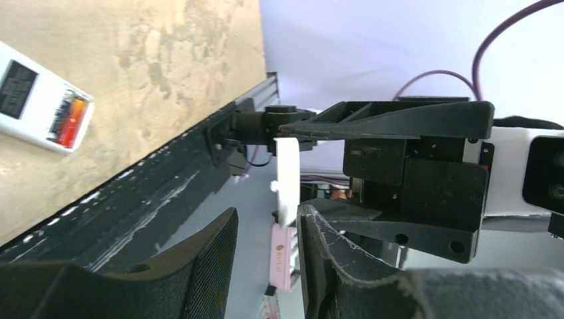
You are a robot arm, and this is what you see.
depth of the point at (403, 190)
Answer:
Looks like 204 mm.
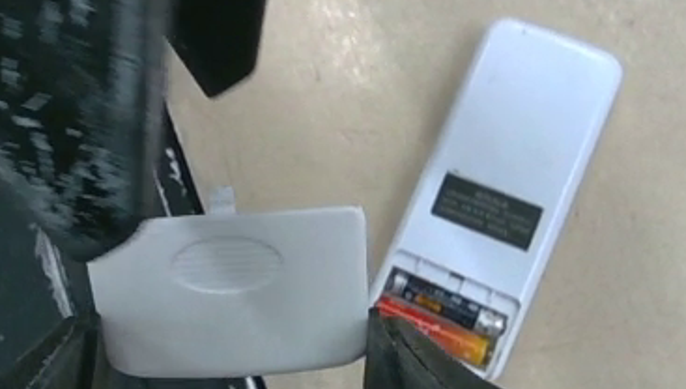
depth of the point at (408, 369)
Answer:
Looks like 107 mm.
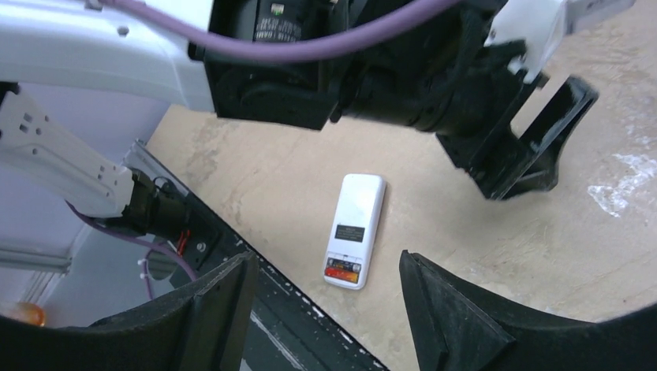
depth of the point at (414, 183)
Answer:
Looks like 394 mm.
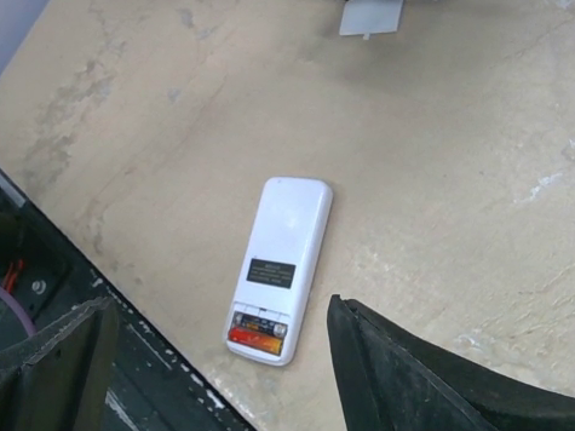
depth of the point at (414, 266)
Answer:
Looks like 351 mm.
